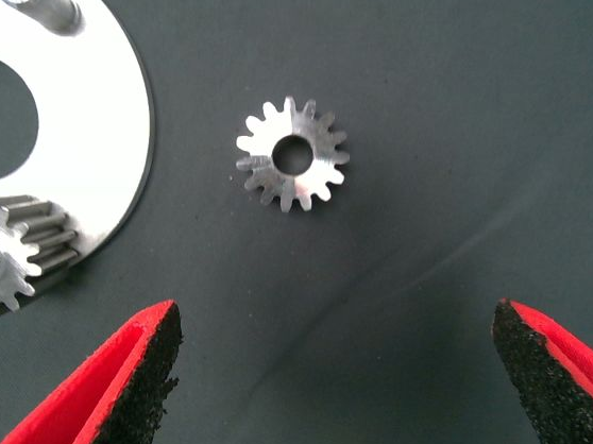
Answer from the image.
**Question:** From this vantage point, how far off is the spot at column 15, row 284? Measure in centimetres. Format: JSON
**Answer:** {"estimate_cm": 14.0}

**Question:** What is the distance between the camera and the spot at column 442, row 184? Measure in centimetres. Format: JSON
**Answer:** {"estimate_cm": 17.7}

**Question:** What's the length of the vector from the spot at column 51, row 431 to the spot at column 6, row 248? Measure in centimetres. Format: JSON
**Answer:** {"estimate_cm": 10.0}

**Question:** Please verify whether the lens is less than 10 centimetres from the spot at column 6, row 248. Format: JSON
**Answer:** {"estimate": false}

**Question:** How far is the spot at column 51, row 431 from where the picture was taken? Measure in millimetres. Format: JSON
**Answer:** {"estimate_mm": 63}

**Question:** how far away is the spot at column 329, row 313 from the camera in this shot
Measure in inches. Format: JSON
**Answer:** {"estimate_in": 7.2}

